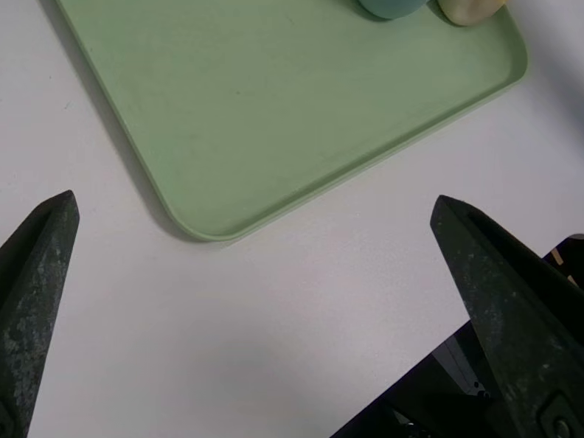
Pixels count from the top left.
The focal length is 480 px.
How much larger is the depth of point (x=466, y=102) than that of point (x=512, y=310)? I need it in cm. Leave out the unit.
33.6
